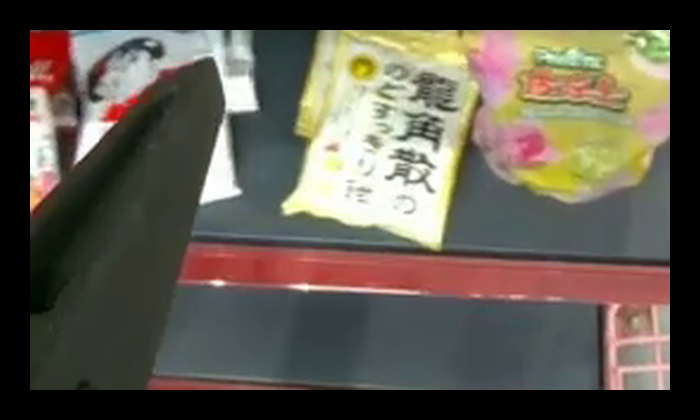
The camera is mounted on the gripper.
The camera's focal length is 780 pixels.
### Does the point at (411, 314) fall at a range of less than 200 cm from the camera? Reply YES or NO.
YES

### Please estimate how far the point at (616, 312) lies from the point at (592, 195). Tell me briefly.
Close to 40.8 cm.

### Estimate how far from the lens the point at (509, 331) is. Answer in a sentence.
It's about 101.9 cm away.

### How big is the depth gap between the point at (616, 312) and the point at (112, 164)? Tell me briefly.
90.1 cm more distance.

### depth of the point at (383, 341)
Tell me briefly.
Maybe 103.5 cm.

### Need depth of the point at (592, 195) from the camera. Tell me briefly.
Depth: 64.7 cm.

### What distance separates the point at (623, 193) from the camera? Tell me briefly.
65.1 cm from the camera.

